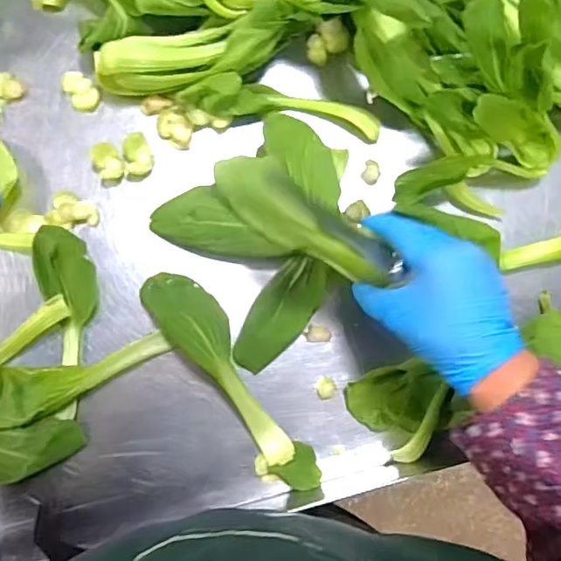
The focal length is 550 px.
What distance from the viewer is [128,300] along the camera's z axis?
0.438 metres

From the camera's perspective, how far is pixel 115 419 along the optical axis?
16.95 inches

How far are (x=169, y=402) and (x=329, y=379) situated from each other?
13.0cm

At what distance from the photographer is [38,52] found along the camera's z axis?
0.469m

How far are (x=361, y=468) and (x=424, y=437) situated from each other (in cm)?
6.3

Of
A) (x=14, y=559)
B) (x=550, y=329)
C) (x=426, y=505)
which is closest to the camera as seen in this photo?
(x=14, y=559)

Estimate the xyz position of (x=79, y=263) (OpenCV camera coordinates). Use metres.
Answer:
(-0.152, -0.013, 0.414)

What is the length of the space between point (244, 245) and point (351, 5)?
0.710 ft

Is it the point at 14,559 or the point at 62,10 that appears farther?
the point at 62,10

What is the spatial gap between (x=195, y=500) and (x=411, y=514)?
0.986m

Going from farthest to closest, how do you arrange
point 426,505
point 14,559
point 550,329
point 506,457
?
1. point 426,505
2. point 550,329
3. point 14,559
4. point 506,457

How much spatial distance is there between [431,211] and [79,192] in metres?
0.292

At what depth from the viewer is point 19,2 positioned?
47.9cm

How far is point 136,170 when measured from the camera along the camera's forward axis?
0.450m

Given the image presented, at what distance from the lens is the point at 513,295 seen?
49.1cm

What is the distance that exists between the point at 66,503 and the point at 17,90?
0.335m

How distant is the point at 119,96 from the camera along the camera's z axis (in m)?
0.464

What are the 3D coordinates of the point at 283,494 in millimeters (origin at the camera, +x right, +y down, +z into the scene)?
(2, 170, 436)

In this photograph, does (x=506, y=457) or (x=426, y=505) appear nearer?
(x=506, y=457)

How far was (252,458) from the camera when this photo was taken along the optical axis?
436mm

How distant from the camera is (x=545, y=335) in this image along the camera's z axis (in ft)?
1.494

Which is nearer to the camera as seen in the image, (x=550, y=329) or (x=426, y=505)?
(x=550, y=329)

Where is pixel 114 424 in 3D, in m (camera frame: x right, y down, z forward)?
(-0.130, 0.113, 0.431)
